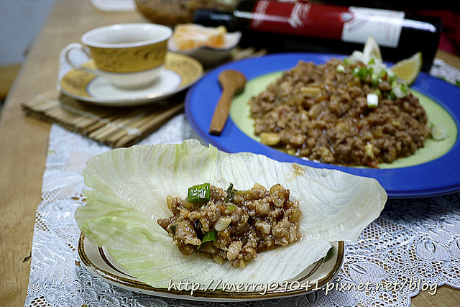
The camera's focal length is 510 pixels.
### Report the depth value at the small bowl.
57.5 centimeters from the camera.

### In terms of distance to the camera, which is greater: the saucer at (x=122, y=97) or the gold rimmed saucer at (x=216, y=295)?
Farther: the saucer

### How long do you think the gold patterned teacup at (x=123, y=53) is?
Approximately 9.8 centimeters.

